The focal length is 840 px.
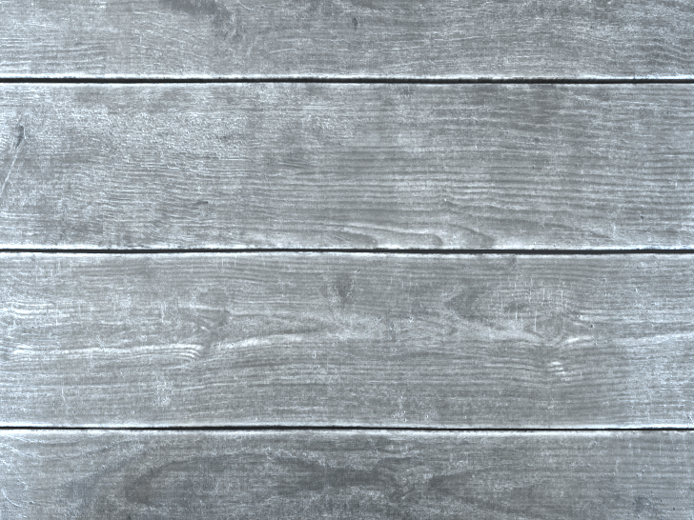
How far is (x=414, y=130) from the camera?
33.1 inches

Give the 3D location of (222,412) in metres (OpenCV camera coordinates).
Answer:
(-0.12, 0.15, 0.84)

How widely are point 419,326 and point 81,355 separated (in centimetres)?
33

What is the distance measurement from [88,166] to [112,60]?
0.37ft

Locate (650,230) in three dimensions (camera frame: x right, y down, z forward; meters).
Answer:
(0.30, -0.03, 0.83)

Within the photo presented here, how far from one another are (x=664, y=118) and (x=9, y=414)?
0.71 m

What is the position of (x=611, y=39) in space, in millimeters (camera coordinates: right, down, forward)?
(271, -226, 833)

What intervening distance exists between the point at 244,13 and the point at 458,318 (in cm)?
38

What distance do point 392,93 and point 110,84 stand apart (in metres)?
0.29

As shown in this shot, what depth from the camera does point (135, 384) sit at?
0.85 metres

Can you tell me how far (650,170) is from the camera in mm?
828

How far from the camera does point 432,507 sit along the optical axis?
2.72ft

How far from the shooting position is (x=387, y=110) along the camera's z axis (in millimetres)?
843

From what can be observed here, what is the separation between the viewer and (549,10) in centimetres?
84

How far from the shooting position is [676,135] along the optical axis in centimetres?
83

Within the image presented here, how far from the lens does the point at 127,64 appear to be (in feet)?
2.82

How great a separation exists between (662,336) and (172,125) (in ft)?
1.75

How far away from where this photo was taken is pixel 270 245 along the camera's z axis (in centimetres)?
85
